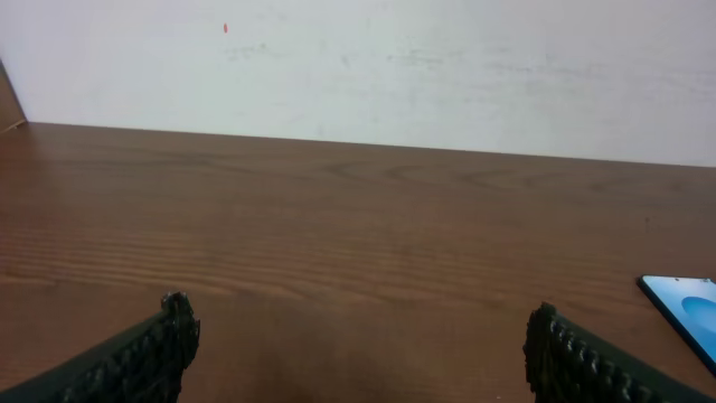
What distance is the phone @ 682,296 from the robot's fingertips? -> Looks like 40.0cm.
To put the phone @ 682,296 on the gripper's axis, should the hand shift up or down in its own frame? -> Move down.
